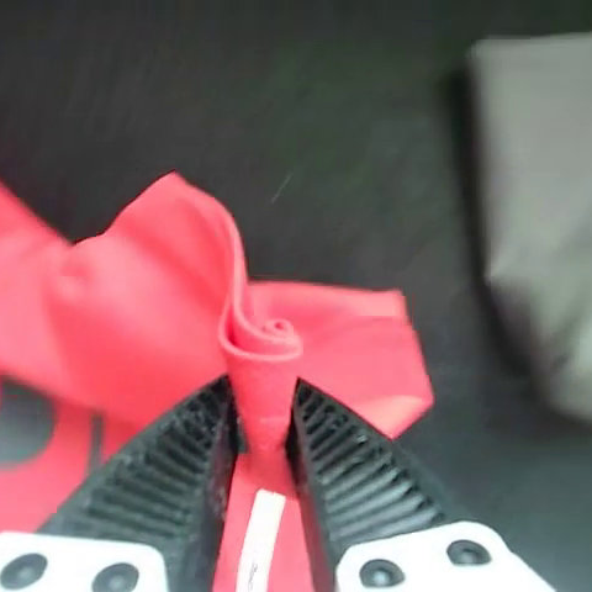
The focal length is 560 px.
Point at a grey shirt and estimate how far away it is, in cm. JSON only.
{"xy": [577, 210], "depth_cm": 22.1}
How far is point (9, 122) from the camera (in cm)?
22.6
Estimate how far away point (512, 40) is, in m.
0.245
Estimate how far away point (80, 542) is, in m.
0.077
